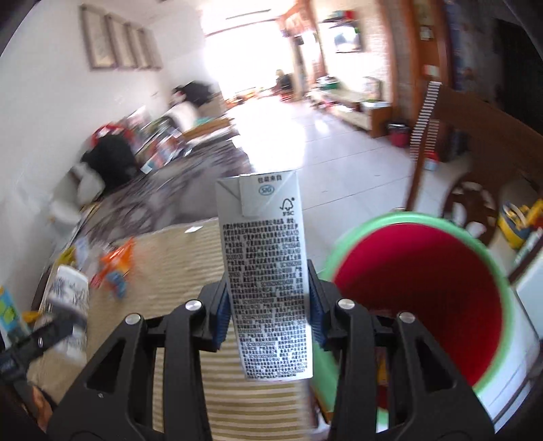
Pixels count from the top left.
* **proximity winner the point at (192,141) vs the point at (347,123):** point at (192,141)
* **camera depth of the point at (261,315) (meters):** 0.09
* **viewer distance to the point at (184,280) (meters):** 0.29
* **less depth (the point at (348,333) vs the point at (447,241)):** point at (348,333)
